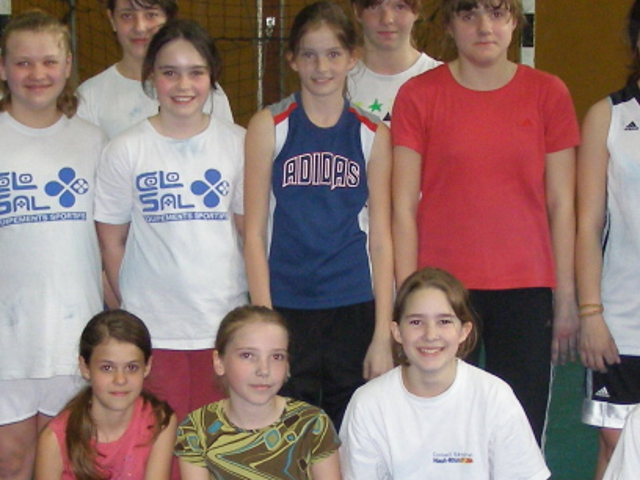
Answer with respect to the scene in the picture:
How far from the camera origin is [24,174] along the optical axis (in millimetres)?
4130

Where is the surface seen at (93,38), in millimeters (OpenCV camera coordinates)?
(-2005, -1772, 12012)

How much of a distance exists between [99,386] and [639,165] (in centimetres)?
174

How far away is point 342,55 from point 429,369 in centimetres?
105

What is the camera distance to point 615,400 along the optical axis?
4.11 meters

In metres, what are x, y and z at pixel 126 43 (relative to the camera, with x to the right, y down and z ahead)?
(-0.69, -0.69, 4.82)

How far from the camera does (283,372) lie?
3.60m

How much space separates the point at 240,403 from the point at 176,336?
0.51m

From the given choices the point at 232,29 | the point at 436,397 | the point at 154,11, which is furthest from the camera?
the point at 232,29

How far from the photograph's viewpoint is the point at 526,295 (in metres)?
4.03

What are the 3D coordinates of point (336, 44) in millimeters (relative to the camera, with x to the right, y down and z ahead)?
(49, -577, 4037)

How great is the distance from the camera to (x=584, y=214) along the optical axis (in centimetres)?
414

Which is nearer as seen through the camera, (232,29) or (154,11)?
(154,11)

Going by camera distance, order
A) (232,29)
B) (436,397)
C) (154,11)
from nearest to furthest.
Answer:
(436,397), (154,11), (232,29)

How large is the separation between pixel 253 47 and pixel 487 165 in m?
8.29

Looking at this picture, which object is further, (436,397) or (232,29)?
(232,29)

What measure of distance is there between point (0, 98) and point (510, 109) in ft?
5.26

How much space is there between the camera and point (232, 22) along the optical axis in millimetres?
12134

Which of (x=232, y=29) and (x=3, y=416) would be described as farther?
(x=232, y=29)

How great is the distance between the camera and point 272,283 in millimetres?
4132

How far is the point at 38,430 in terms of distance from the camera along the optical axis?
4204mm

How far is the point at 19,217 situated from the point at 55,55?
513mm

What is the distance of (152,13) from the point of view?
470 cm
